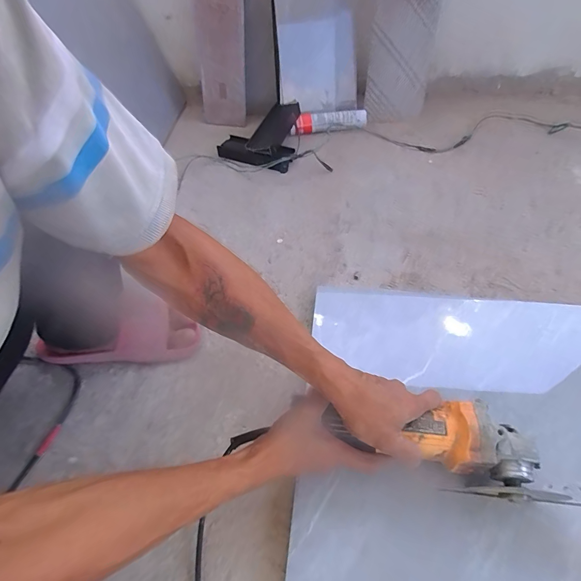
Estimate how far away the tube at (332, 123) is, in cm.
98.9
